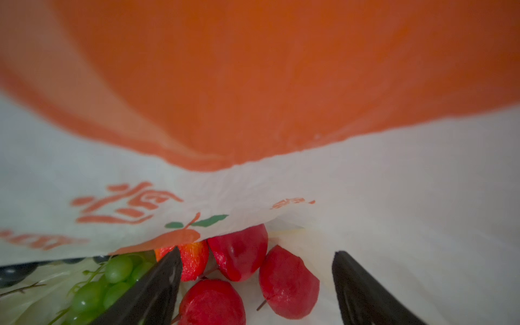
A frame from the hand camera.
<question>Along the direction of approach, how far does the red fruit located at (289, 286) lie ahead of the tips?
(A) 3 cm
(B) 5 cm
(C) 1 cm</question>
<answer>(B)</answer>
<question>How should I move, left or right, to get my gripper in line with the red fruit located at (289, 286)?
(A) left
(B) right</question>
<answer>(B)</answer>
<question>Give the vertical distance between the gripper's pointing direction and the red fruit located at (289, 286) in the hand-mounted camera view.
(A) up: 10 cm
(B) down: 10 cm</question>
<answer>(B)</answer>
